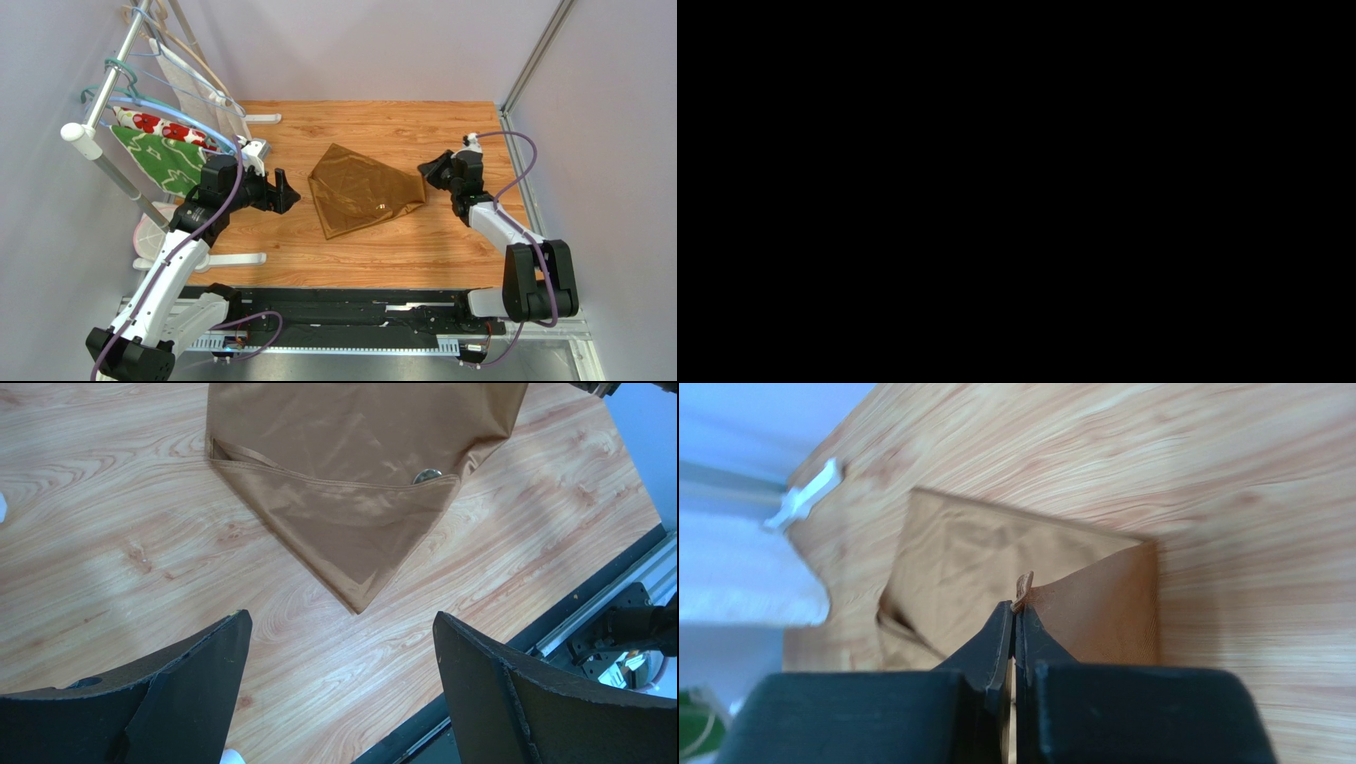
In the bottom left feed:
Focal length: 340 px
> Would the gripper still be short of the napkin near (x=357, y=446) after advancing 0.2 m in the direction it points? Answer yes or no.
yes
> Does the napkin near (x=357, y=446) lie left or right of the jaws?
right
